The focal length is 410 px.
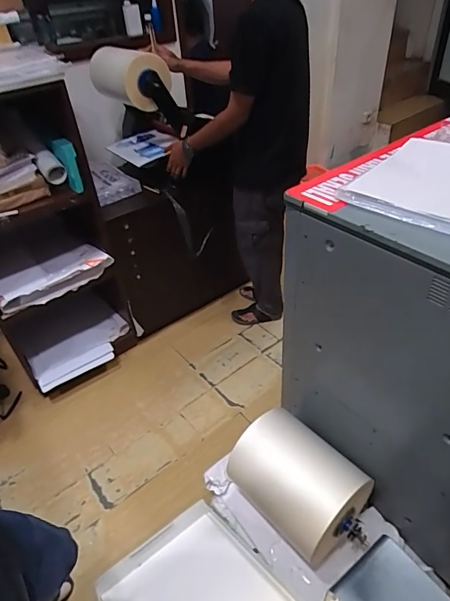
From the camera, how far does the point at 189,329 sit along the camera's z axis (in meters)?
2.166

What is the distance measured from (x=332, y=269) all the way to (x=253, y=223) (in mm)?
844

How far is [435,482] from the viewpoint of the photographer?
1000mm

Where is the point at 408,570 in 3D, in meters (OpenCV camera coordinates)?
(0.296, 0.435, 0.658)

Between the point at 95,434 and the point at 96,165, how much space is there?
120.7 centimetres

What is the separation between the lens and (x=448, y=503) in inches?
39.50

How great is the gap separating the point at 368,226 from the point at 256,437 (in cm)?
73.6

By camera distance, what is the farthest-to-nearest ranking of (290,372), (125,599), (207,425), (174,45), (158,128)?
(174,45), (158,128), (207,425), (290,372), (125,599)

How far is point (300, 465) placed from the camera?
1.149 metres

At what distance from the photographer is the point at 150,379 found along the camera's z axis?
192.5 cm

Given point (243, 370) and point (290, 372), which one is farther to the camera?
point (243, 370)

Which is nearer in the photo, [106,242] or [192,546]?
[192,546]

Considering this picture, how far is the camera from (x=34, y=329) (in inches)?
79.91

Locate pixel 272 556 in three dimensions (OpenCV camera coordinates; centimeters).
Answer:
(14.3, 76.8, 122.3)

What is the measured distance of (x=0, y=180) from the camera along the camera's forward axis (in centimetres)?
138.7

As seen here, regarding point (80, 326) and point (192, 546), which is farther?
point (80, 326)

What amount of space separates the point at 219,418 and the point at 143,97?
4.308 feet

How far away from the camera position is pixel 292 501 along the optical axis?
110.7 cm

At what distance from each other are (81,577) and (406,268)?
133.0 cm

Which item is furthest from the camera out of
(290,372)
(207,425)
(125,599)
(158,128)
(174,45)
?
(174,45)

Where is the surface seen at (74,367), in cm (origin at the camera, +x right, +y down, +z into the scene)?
(-70.2, 31.5, 190.6)

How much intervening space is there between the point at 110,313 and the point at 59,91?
3.381 ft

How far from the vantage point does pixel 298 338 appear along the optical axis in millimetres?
1201
